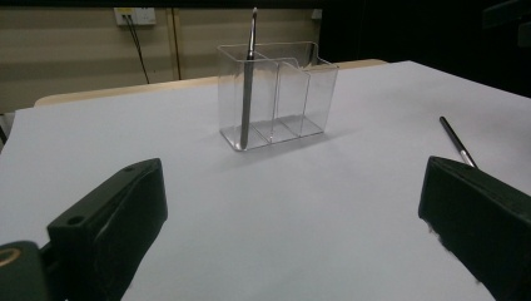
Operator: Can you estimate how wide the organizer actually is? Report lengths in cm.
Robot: 13.2 centimeters
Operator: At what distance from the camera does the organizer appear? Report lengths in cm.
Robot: 28.2 centimeters
